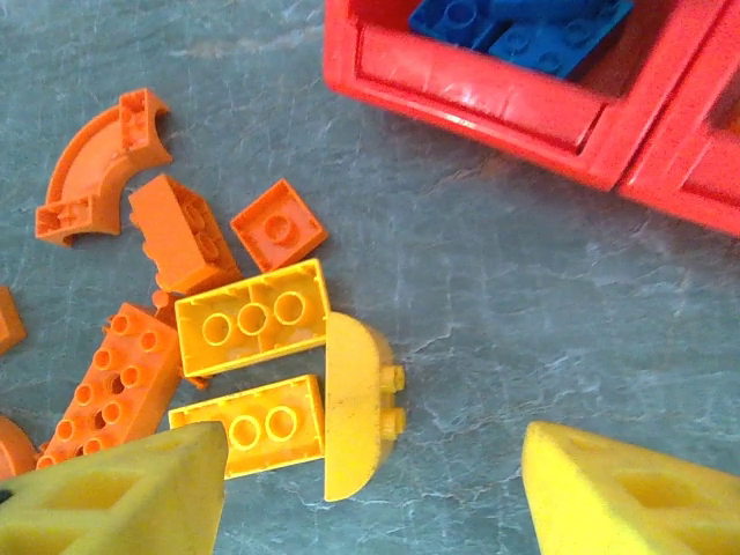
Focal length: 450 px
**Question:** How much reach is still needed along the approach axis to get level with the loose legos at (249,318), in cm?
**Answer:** 8.7 centimetres.

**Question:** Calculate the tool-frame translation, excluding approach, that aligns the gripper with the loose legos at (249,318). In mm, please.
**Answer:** Left 51 millimetres / down 24 millimetres.

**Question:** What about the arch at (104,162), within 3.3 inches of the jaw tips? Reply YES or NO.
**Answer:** NO.

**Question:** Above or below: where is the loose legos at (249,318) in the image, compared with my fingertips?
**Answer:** Above.

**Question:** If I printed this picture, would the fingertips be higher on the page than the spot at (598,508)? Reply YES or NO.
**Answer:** YES.

